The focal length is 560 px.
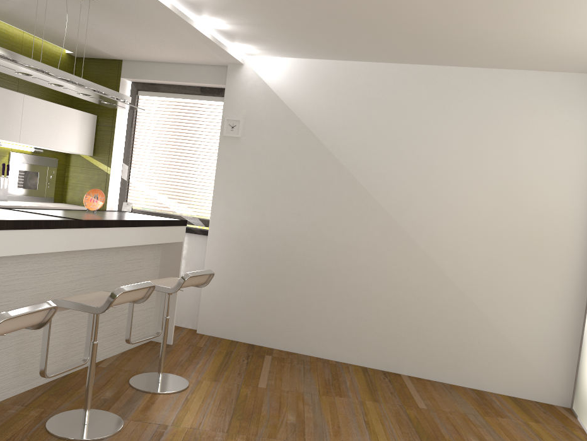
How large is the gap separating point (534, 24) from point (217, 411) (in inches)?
128

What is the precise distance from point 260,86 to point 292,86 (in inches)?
12.7

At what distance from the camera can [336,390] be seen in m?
4.35

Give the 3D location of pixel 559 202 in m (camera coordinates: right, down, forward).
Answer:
(2.21, -0.15, 4.65)

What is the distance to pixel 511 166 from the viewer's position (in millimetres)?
4755

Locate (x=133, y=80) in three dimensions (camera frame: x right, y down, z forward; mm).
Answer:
(-1694, -1486, 5946)

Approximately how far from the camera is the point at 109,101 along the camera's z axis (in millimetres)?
4146

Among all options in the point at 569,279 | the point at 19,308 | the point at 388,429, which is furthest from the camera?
the point at 569,279

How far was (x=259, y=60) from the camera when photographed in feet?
17.6

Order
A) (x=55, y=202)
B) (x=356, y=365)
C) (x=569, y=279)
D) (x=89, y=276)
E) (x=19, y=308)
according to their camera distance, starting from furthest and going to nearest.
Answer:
1. (x=55, y=202)
2. (x=356, y=365)
3. (x=569, y=279)
4. (x=89, y=276)
5. (x=19, y=308)

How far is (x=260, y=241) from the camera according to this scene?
5365 mm

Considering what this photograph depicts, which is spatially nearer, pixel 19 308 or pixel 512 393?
pixel 19 308

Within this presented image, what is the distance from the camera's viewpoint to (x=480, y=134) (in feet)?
15.8

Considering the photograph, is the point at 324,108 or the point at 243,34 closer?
the point at 243,34

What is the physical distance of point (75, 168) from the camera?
605cm

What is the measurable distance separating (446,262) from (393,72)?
5.73ft

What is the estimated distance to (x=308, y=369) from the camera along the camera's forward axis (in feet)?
15.7

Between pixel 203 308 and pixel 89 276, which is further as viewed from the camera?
pixel 203 308

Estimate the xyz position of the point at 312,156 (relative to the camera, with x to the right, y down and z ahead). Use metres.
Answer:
(0.18, -0.59, 5.23)

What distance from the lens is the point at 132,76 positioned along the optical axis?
19.2 feet

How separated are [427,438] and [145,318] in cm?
260

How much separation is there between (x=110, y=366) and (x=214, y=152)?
2.47m

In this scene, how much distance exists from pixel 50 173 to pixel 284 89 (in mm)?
2629
